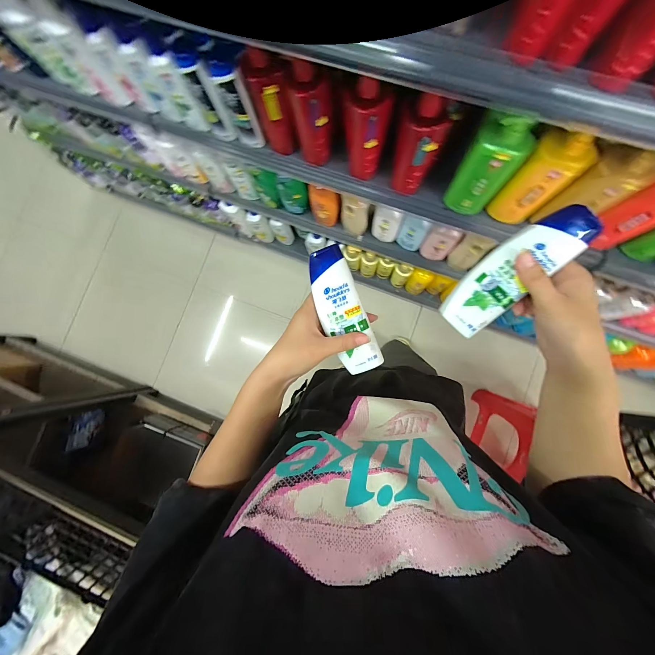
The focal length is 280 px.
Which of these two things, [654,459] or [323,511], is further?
[654,459]

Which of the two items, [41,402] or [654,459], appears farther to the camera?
[41,402]

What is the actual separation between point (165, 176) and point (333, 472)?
4.256 feet

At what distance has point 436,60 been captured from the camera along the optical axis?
408 millimetres

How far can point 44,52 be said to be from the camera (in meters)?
0.685

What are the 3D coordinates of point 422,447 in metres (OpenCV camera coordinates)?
(0.098, 0.123, 0.289)

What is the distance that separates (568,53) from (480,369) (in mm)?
1161

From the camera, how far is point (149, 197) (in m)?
1.370

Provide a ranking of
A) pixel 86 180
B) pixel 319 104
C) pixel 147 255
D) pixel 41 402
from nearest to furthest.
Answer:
pixel 319 104, pixel 41 402, pixel 86 180, pixel 147 255

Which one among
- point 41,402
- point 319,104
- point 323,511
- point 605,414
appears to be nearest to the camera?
point 323,511

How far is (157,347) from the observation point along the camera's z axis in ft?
6.174

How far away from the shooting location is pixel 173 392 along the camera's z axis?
151.4 centimetres

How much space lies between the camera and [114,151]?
108.8cm

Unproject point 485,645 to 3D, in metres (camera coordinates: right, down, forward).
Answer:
(0.086, 0.174, 0.154)

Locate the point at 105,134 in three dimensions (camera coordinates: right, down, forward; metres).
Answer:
(-0.795, -0.691, 1.006)

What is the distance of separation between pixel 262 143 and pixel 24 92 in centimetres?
91.3

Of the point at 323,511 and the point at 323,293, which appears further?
the point at 323,293

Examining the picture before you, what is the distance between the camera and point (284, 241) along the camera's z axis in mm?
1313

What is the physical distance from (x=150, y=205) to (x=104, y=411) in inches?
45.11

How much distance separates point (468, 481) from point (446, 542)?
0.063 metres

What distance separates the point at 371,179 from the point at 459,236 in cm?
31.5

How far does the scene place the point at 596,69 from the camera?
0.327 metres

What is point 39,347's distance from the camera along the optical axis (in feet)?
4.697
